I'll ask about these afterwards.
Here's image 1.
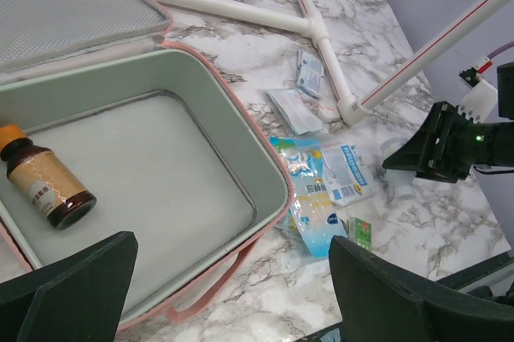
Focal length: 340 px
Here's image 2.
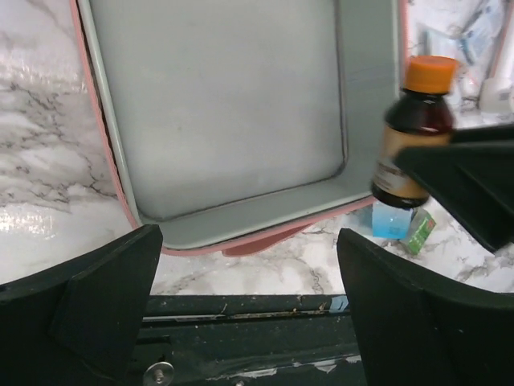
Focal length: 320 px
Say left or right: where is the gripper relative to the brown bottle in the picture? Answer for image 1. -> right
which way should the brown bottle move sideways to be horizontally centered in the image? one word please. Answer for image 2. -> left
